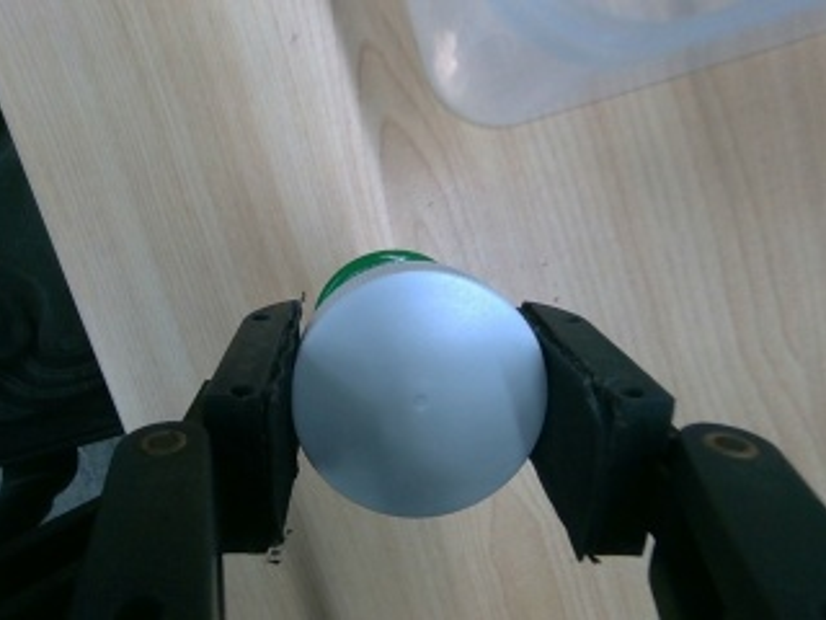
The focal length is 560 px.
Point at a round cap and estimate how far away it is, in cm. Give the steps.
Position in the image: (419, 381)
Opposite edges: (305, 335), (531, 448)
Apparent span = √((531 - 305)² + (448 - 335)²) = 253 px
Real span ≈ 3.9 cm
Distance from the camera = focal length · real span / apparent span = 560 · 3.9 / 253 = 8.6 cm
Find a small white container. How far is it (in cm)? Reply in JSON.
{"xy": [527, 58], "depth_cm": 20.7}
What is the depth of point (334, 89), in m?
0.206
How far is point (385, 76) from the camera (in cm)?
20.6
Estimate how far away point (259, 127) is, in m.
0.207
